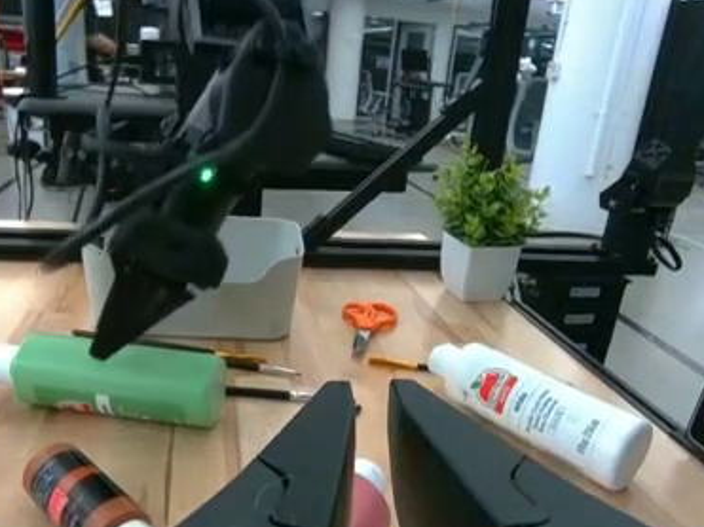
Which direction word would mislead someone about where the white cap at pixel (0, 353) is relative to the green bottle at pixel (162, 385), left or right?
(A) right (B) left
A
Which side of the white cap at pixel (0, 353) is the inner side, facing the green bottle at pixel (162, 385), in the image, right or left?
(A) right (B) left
A
